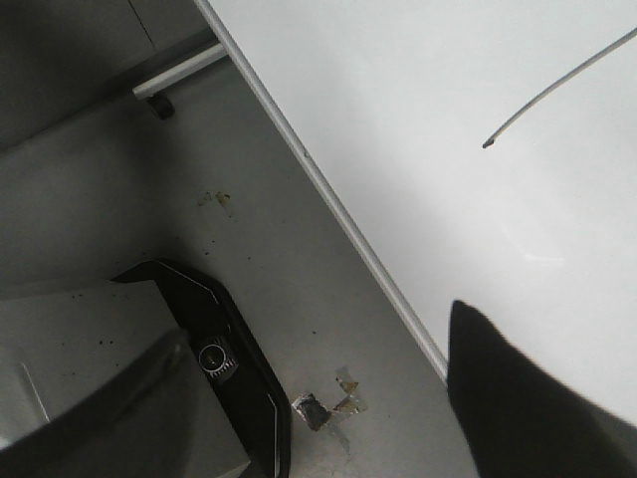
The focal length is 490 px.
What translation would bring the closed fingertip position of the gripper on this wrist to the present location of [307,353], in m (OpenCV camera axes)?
(-0.022, 0.248, 0.980)

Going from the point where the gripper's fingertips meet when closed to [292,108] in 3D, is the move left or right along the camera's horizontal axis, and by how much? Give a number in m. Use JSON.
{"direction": "left", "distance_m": 0.026}

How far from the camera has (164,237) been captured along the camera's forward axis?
1183 millimetres

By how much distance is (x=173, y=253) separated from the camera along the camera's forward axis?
1.17 meters

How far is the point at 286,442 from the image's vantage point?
996mm

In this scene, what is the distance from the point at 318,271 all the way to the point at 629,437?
108.4cm

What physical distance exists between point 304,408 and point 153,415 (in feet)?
3.40

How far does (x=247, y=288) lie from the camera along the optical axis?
1143 mm

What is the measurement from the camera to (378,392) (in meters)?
1.07

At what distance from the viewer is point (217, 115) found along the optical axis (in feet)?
4.18

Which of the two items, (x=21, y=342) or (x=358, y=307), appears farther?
(x=358, y=307)

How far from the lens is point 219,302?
1.05 m

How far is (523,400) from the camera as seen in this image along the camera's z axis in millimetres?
79

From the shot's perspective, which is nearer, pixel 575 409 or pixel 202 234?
pixel 575 409

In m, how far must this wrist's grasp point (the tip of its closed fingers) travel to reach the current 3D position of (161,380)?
0.04

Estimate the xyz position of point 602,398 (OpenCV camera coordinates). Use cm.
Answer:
(19.2, 11.5, 33.1)

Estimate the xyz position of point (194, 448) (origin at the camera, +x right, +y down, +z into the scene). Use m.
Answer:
(-0.182, 0.333, 0.745)

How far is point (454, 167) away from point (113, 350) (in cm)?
56.7

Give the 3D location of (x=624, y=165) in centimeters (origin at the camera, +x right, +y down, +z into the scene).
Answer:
(17.4, -3.5, 27.8)

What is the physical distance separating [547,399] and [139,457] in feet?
0.22

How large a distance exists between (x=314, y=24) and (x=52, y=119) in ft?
3.42

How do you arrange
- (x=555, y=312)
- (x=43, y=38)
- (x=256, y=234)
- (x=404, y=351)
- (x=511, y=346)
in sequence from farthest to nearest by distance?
(x=256, y=234) > (x=404, y=351) > (x=43, y=38) > (x=555, y=312) > (x=511, y=346)

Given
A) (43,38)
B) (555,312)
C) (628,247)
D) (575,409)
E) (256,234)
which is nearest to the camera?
(575,409)

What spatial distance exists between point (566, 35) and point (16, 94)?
1112mm

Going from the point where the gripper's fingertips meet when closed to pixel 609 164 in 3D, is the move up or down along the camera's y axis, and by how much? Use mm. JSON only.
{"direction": "up", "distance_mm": 68}

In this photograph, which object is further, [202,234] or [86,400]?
[202,234]

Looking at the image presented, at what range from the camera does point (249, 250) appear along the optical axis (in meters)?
1.17
